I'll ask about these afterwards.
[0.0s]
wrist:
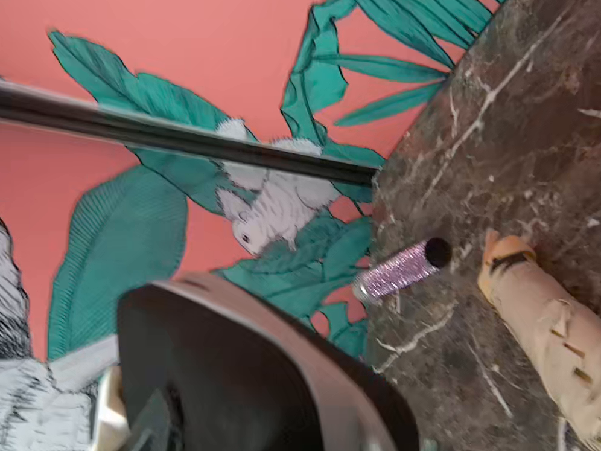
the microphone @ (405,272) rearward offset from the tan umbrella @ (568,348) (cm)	27.3
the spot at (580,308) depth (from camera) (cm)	24.9
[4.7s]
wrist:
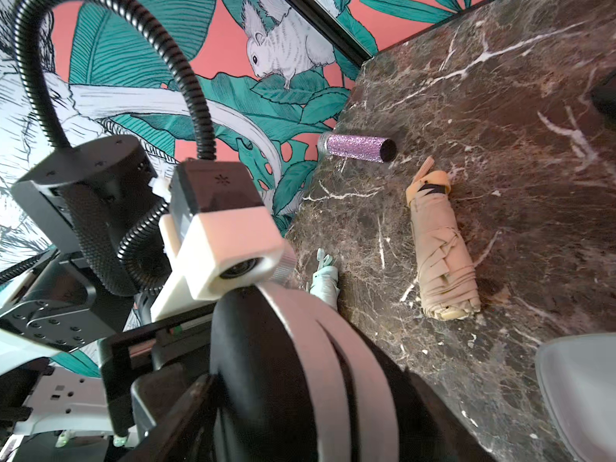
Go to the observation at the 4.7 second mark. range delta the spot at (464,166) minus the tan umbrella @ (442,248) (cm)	5.7
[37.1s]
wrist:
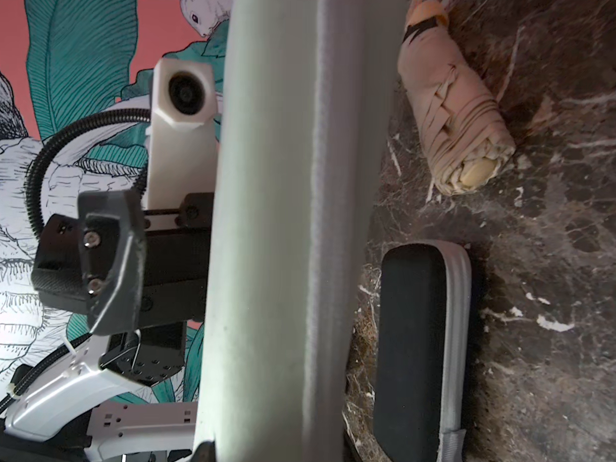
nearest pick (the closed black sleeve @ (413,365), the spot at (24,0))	closed black sleeve @ (413,365)
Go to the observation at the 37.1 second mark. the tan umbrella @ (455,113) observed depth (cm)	25.0
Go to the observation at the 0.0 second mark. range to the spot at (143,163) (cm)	75.2
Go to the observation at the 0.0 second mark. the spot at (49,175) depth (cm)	71.0
